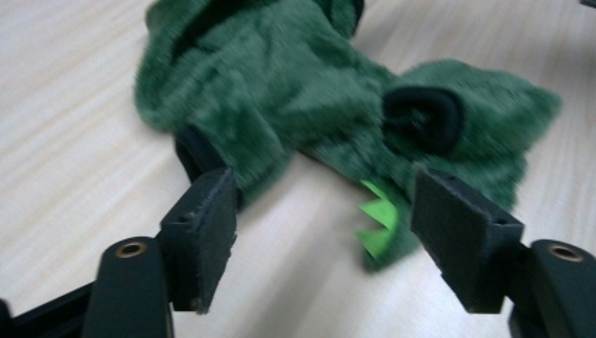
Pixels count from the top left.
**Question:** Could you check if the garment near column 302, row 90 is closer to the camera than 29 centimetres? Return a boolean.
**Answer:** true

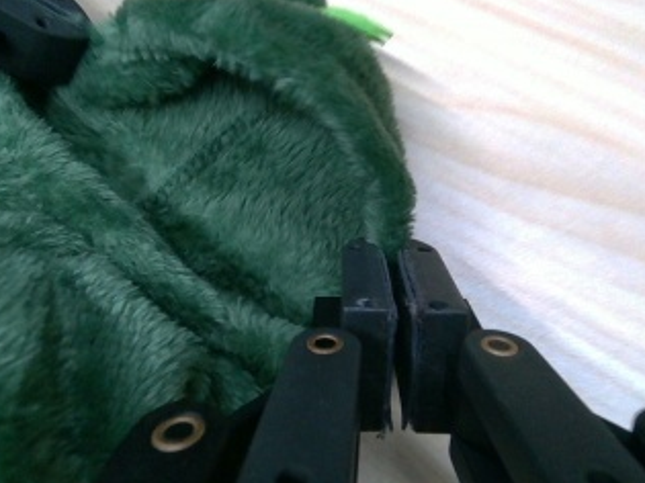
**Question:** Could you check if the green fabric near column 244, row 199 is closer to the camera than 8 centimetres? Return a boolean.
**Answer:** false

